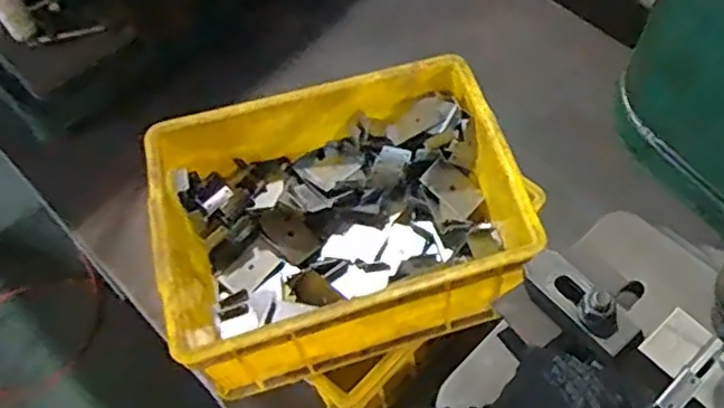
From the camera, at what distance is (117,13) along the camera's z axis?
1.033 meters

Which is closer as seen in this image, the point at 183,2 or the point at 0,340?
the point at 183,2

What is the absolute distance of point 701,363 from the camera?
39.0 centimetres

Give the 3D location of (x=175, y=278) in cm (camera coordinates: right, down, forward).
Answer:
(-15.8, 6.5, 61.1)

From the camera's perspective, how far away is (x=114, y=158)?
996mm

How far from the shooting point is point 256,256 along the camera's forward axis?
73.8cm

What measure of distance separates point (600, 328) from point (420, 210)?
1.017 ft

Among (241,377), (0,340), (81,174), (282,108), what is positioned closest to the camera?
(241,377)

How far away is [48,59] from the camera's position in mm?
1000

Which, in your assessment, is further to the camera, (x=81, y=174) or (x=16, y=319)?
(x=16, y=319)

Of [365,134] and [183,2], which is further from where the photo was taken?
[183,2]

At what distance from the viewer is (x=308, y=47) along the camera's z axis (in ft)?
3.506

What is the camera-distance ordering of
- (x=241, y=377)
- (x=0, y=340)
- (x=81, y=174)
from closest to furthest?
(x=241, y=377)
(x=81, y=174)
(x=0, y=340)

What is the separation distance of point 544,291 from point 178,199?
36.9 centimetres

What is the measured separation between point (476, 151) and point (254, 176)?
23.4cm

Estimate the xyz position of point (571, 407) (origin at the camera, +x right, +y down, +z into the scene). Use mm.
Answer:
(115, 112, 362)

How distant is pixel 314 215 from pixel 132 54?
46.4 centimetres

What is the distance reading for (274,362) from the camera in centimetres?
65.3

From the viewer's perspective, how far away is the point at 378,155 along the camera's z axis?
0.712 m

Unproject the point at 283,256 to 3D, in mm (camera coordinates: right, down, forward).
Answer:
(-81, 56, 734)

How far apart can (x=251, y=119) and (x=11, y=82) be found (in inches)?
18.89

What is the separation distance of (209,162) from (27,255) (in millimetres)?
1079

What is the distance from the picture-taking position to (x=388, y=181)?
0.730 meters
